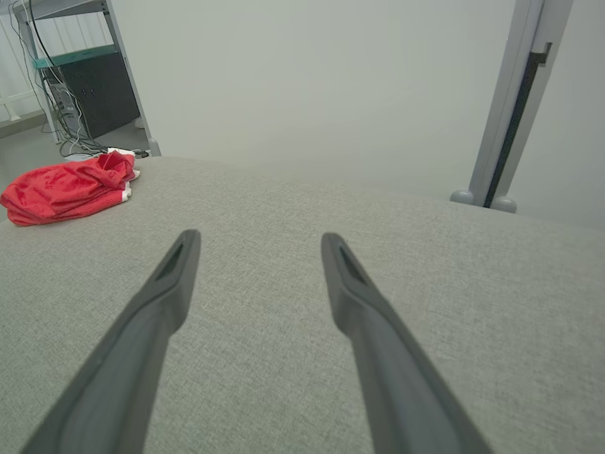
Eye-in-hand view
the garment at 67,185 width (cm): 8.1
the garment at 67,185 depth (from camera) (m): 0.406
